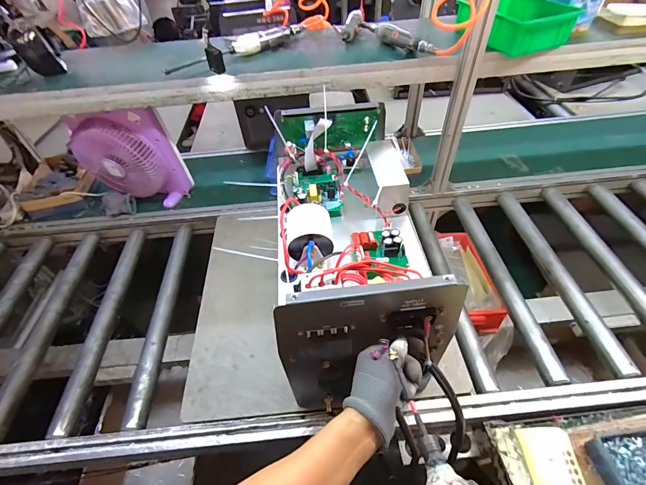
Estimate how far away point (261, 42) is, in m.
0.85
